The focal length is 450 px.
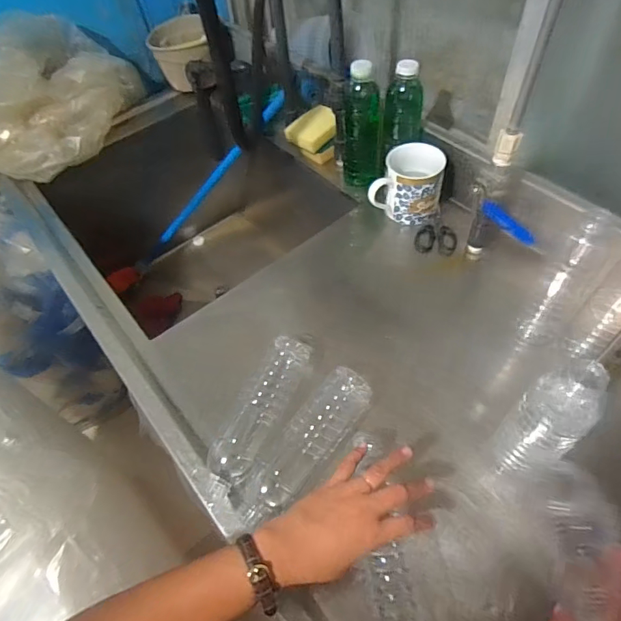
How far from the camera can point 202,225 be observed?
1.276 meters

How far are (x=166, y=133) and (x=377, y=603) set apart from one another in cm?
110.4

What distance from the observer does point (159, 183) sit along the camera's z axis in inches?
47.25

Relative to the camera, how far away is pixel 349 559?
1.309 ft

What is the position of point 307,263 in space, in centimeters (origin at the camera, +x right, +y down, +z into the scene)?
(-0.5, -7.6, 73.9)

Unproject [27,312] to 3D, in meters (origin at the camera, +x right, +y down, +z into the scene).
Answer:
(-0.664, 0.004, 1.060)

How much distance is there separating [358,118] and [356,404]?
453mm

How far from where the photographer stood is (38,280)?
1.096 metres

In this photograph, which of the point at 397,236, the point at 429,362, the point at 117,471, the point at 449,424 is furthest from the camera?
the point at 117,471

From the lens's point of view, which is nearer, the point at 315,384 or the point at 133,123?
the point at 315,384

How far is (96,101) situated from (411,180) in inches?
26.17

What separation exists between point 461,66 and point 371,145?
0.216 meters

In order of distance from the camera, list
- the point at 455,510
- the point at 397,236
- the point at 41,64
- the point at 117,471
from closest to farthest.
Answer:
the point at 455,510
the point at 397,236
the point at 41,64
the point at 117,471

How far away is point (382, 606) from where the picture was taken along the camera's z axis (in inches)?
16.72

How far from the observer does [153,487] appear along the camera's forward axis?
1.363 m

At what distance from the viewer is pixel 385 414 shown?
22.42 inches

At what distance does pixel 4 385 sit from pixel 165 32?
833 millimetres

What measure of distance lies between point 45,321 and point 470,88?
3.497 feet

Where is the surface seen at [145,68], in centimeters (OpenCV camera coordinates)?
(-43.5, -63.7, 118.8)

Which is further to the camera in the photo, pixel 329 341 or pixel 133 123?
pixel 133 123

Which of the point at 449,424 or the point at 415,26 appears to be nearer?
the point at 449,424

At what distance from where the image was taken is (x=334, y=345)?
2.113 ft

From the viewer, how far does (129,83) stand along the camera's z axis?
976 mm
